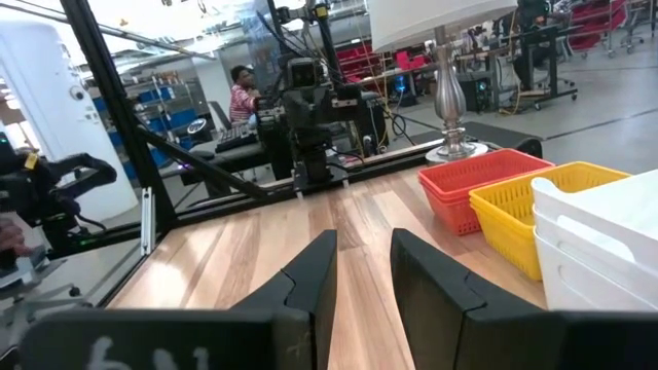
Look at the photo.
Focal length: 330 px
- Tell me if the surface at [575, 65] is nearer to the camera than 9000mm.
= yes
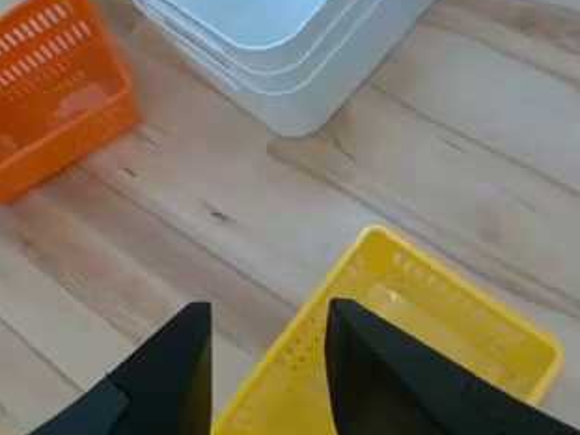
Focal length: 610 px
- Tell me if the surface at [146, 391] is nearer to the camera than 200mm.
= yes
